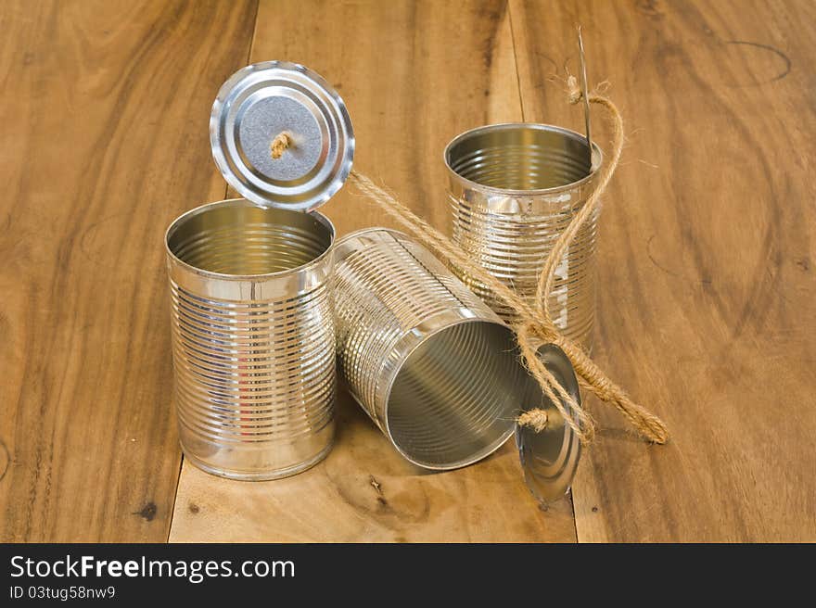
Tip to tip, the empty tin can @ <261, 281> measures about 184 mm.
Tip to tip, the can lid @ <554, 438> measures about 67 mm.
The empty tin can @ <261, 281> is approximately 71 mm in width.
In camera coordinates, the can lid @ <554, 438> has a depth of 806 mm.
